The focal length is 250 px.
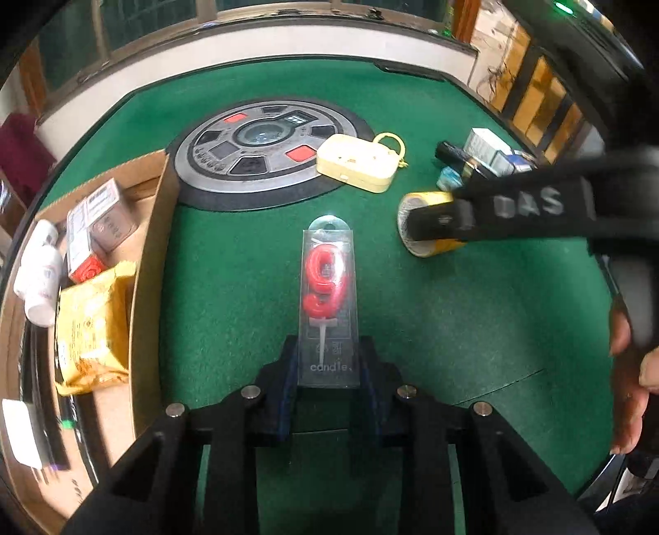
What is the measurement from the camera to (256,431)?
63 mm

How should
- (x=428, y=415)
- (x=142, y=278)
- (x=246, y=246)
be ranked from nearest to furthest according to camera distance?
(x=428, y=415), (x=142, y=278), (x=246, y=246)

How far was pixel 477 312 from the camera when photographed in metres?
0.14

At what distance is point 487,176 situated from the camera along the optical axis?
0.17 m

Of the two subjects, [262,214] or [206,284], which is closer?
[206,284]

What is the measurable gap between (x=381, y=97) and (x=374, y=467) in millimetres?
401

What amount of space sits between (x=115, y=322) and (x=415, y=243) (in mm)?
173

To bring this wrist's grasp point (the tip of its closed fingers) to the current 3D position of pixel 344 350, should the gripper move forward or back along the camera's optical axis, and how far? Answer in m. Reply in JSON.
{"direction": "back", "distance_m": 0.019}

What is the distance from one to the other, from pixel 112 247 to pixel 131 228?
0.02m

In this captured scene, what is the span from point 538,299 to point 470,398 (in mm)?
103

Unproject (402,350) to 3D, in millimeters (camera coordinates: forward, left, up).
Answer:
(123, -38, -37)

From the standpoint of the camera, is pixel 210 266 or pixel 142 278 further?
pixel 210 266

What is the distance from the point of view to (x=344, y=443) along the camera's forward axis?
0.10 m

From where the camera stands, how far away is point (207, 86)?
0.31 m

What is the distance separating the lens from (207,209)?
0.526 feet

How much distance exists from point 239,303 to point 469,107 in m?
0.50

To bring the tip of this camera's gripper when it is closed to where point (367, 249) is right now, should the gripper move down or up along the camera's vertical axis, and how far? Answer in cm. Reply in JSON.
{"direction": "up", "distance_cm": 5.3}

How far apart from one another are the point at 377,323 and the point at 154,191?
0.19 meters

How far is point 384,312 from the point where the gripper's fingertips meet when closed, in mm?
34

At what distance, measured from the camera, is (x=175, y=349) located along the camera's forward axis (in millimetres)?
113

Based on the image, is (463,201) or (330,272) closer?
(463,201)

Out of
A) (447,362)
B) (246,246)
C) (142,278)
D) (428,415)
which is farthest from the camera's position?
(246,246)

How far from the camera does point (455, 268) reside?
0.15 metres

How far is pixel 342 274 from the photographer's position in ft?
0.42

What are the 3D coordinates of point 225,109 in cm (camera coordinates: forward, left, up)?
(24.7, 13.0, 21.3)

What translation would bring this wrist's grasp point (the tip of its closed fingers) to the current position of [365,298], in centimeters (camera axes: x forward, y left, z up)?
(0.5, -2.1, 2.4)

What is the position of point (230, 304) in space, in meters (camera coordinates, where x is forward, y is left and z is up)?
(0.129, 0.052, -0.014)
